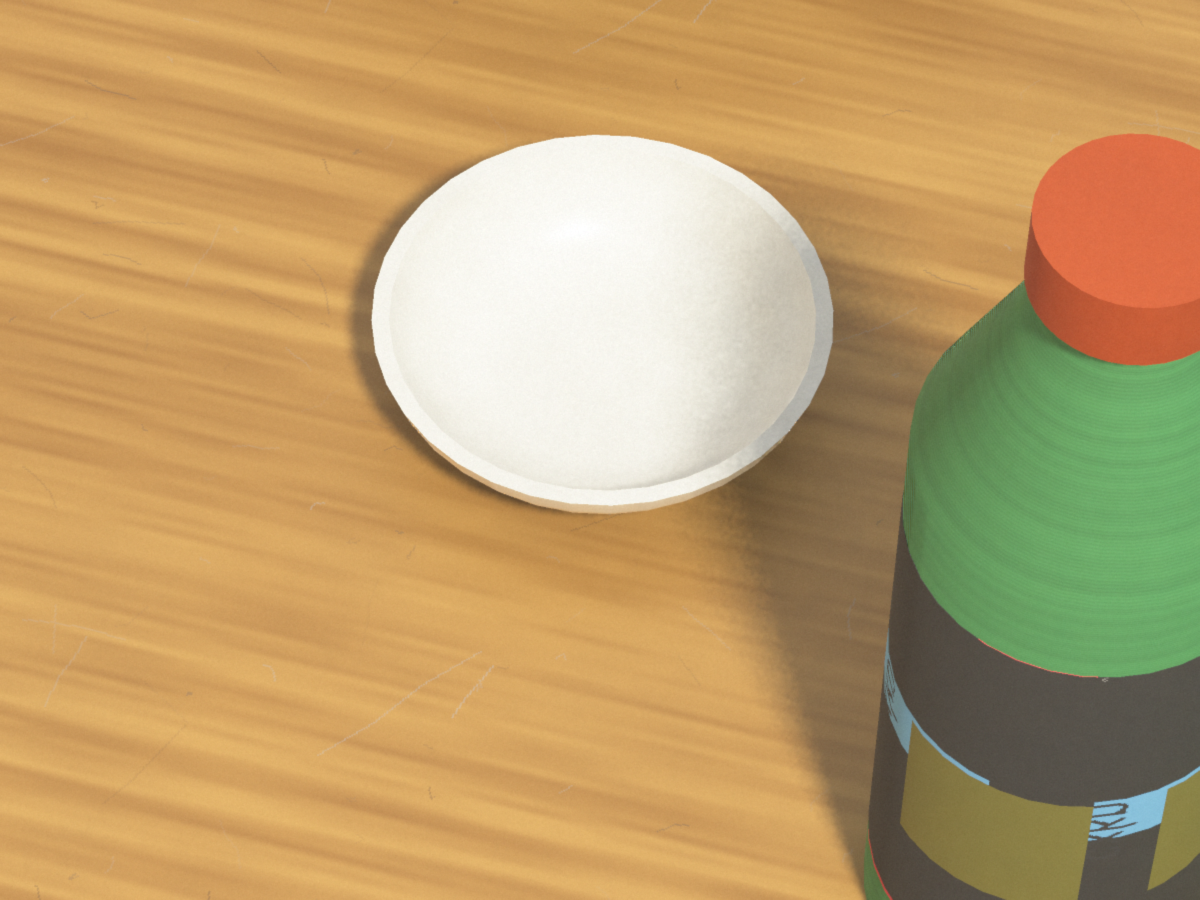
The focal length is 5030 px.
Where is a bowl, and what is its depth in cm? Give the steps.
Pixel: (602, 323)
Edge pixels: (372, 324), (832, 324)
Size in the image = 832 − 372 = 460 px
True size ≈ 7.9 cm
Distance from the camera = focal length × true size / size in the image = 5030 × 7.9 / 460 = 86.4 cm
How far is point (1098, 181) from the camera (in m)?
0.687
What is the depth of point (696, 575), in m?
0.861
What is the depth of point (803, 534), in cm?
86.6
